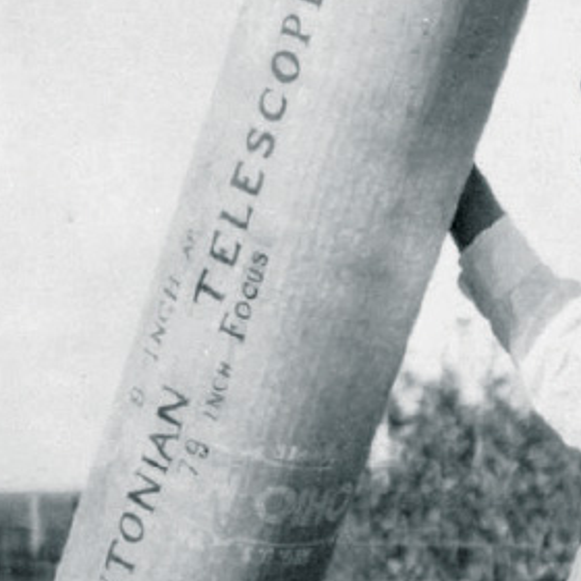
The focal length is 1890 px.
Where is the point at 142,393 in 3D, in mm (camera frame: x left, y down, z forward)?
(198, 137, 2535)

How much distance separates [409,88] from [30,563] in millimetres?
7988

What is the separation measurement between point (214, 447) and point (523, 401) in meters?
2.34

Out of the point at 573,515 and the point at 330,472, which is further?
the point at 573,515

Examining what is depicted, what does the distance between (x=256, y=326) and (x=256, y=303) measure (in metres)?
0.03

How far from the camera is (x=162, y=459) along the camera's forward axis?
98.0 inches

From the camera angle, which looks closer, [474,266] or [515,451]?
[474,266]

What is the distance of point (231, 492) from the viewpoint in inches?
96.3

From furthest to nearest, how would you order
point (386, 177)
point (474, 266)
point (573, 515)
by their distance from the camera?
point (573, 515) → point (474, 266) → point (386, 177)

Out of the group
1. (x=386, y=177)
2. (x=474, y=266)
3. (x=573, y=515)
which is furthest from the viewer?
(x=573, y=515)

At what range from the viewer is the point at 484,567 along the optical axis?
4463mm

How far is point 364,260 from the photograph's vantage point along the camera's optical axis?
2.42m

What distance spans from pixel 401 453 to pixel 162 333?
92.8 inches

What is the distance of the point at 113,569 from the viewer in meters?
2.52

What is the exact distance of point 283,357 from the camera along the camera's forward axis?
242 centimetres

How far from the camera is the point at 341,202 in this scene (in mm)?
2402

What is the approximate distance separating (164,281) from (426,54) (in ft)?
1.56

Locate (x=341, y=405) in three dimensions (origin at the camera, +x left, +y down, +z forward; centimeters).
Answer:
(-7, 15, 246)

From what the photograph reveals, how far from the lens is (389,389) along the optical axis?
2.55 metres

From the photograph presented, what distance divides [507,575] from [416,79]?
229 cm

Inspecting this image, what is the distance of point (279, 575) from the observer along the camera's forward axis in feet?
8.18

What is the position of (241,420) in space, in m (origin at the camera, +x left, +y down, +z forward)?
(0.06, 0.17, 2.44)
